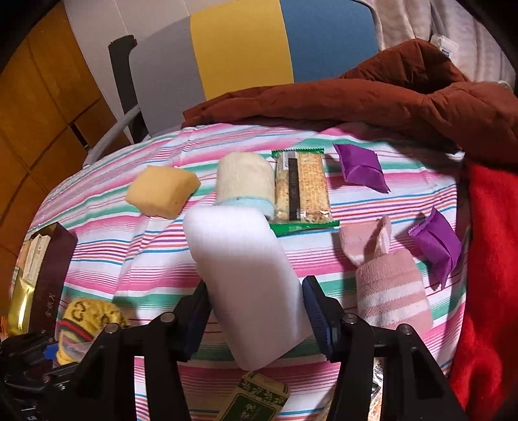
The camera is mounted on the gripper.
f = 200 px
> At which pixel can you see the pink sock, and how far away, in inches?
(385, 282), 4.0 inches
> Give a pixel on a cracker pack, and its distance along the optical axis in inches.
(301, 188), 6.9 inches
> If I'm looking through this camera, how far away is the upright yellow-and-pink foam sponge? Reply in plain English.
I can't find the upright yellow-and-pink foam sponge in this picture.
